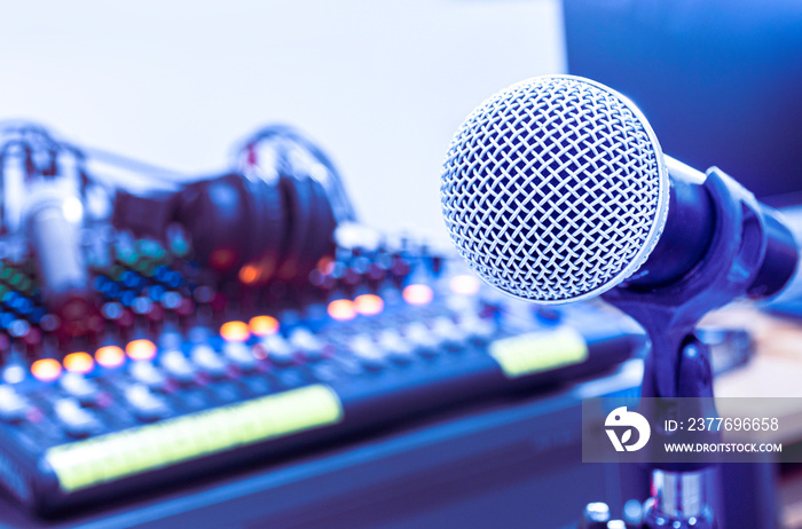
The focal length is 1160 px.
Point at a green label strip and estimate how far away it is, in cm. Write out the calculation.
Pixel: (191, 435)
Edge pixels: (54, 470), (338, 401)
Apparent size = sqrt((338 - 54)**2 + (470 - 401)**2) = 292 px
True size ~ 16.8 cm
Depth = focal length * true size / apparent size = 1160 * 16.8 / 292 = 66.7 cm
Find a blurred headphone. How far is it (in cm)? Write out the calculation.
Pixel: (252, 211)
Edge pixels: (117, 227), (346, 199)
Apparent size = sqrt((346 - 117)**2 + (227 - 199)**2) = 231 px
True size ~ 16.2 cm
Depth = focal length * true size / apparent size = 1160 * 16.2 / 231 = 81.4 cm
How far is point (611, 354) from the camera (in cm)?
82.0
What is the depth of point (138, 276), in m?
0.830
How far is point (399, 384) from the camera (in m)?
0.736
